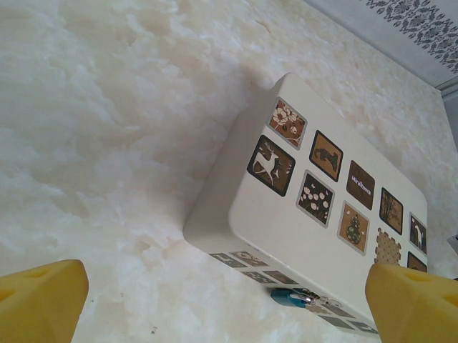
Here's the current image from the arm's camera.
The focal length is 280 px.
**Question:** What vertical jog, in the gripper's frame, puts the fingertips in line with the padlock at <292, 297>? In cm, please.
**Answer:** 14.0 down

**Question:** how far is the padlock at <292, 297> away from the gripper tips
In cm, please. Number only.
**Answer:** 18.7

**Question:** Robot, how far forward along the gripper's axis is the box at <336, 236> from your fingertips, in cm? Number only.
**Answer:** 12.3

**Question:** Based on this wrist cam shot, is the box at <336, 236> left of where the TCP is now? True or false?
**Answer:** False.

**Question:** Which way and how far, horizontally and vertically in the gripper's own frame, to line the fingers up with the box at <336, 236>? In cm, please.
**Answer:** 9.4 right, 8.1 down

